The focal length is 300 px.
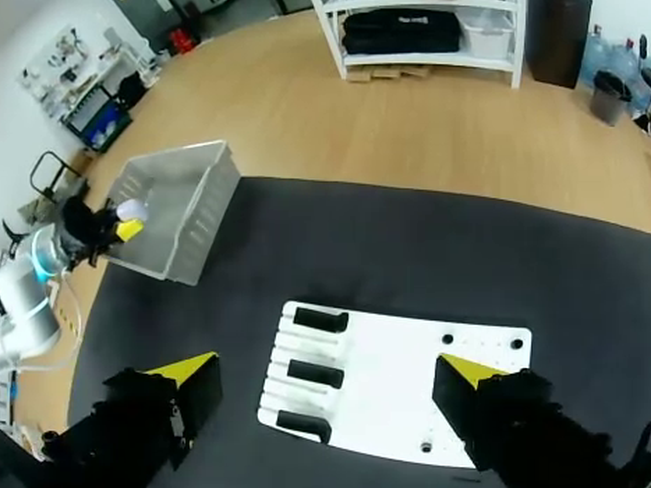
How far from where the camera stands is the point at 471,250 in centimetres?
32.5

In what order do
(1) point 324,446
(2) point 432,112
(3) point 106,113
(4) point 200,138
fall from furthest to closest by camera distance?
1. (3) point 106,113
2. (4) point 200,138
3. (2) point 432,112
4. (1) point 324,446

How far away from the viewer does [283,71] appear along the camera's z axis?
2081mm

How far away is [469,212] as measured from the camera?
0.348 metres

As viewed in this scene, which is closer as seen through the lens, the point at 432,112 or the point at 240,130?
the point at 432,112

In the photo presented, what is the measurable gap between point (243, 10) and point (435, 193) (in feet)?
13.552

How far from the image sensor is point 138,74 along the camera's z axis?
10.312 feet

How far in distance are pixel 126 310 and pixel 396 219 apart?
51.2 centimetres

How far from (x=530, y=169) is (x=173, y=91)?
11.576ft

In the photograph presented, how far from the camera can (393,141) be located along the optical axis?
1415 mm

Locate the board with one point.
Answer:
(393, 392)

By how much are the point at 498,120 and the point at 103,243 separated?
169.6 cm

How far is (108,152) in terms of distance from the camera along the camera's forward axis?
9.215 ft

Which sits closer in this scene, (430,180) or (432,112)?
(430,180)

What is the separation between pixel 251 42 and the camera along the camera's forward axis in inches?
105.62

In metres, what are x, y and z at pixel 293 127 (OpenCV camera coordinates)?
(-0.200, -0.712, 1.703)

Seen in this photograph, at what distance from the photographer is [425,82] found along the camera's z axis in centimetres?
155.6

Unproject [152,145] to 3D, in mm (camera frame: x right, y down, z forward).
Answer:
(-1621, -930, 2316)
